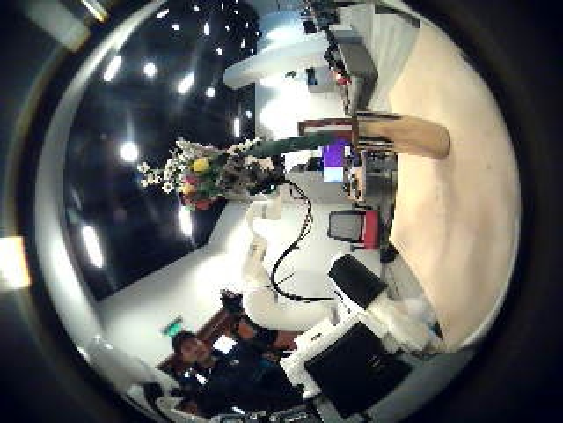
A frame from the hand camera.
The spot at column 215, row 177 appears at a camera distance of 37 cm.
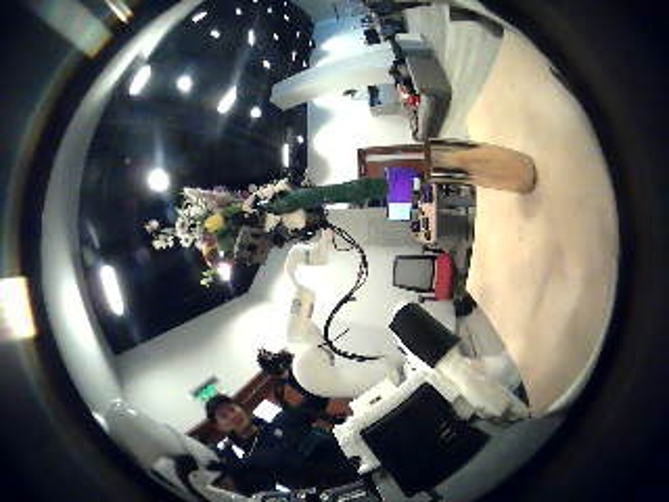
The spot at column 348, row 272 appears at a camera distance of 238 cm.
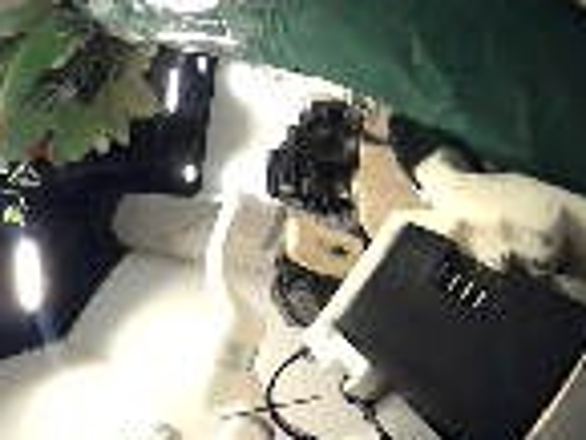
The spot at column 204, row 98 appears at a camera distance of 438 cm.
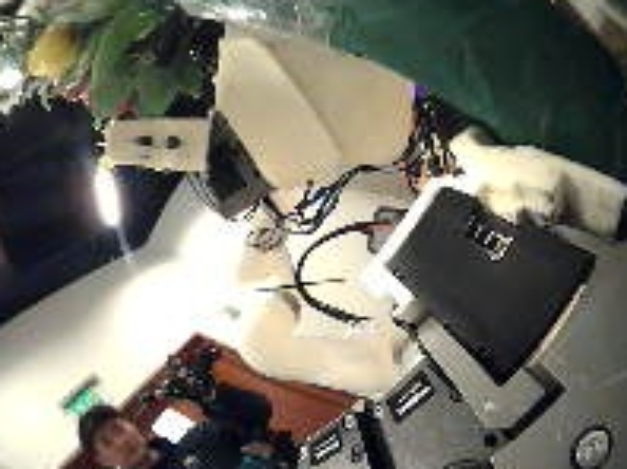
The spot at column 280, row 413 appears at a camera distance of 128 cm.
